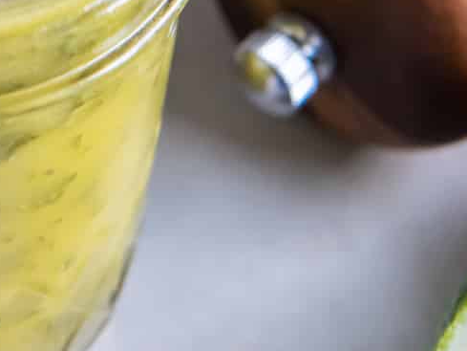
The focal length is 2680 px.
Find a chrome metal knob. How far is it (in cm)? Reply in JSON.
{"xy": [284, 64], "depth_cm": 36.2}
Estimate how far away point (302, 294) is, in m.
0.373
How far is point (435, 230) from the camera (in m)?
0.381
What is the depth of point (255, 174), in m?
0.386
